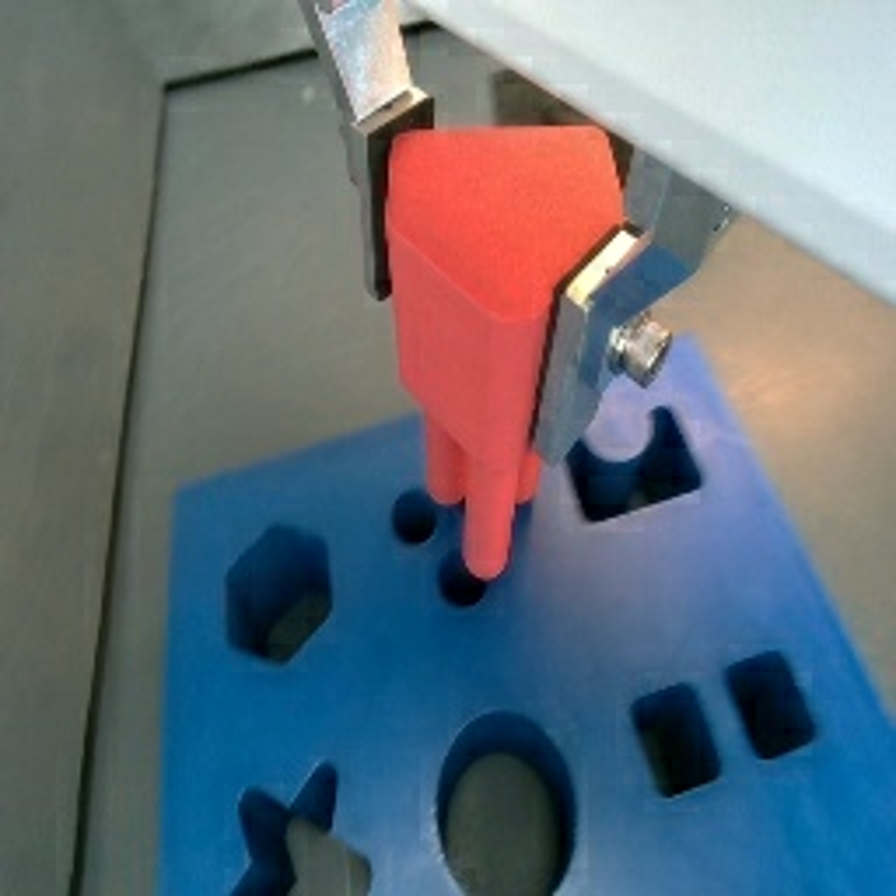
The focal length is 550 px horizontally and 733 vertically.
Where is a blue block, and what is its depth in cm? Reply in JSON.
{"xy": [659, 642], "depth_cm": 18.7}
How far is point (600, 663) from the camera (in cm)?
18.6
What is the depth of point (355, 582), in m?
0.205
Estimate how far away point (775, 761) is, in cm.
16.9
